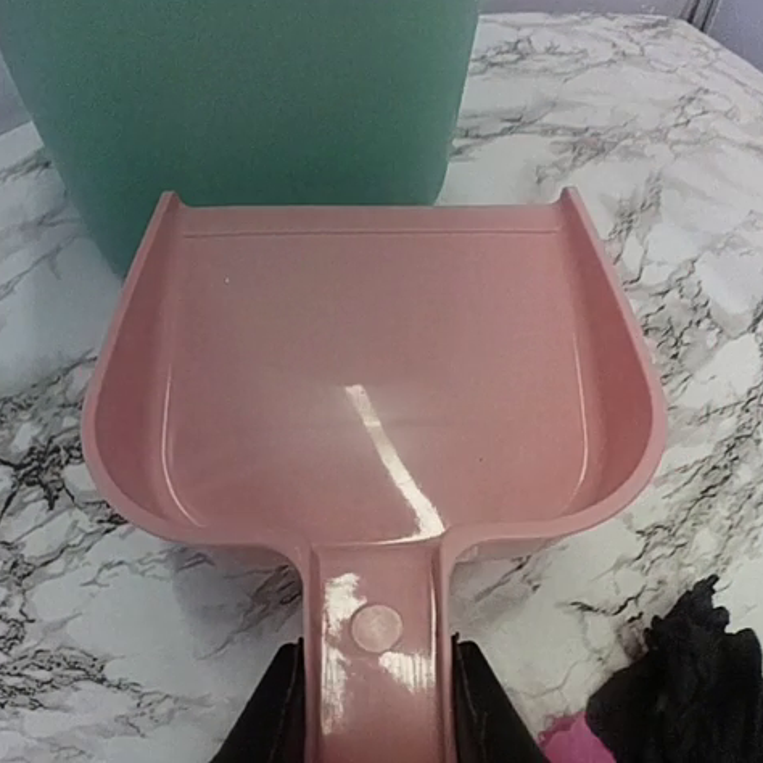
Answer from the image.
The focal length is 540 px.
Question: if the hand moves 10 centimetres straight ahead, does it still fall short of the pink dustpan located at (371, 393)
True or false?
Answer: False

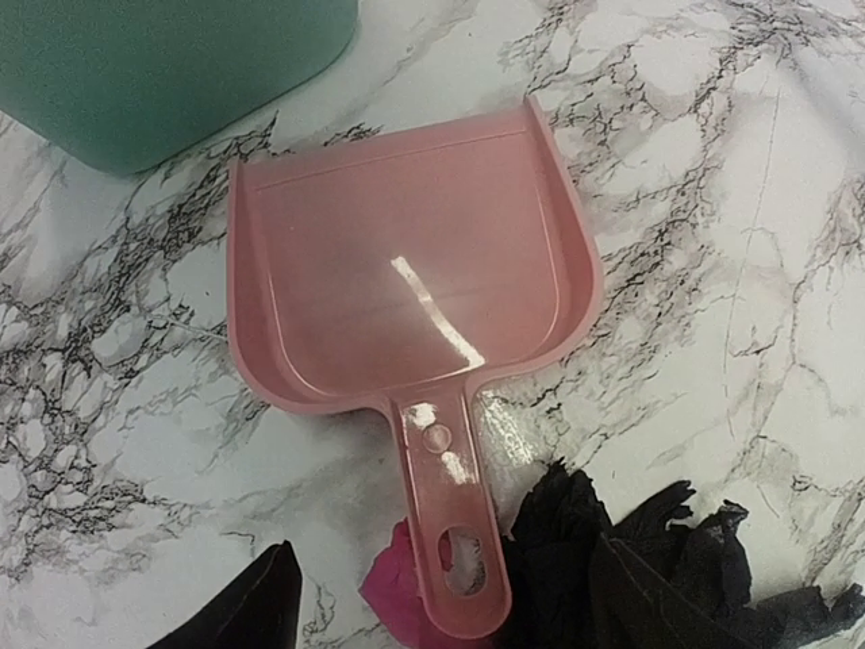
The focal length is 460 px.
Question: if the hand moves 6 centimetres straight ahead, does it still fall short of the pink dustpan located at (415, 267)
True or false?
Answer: True

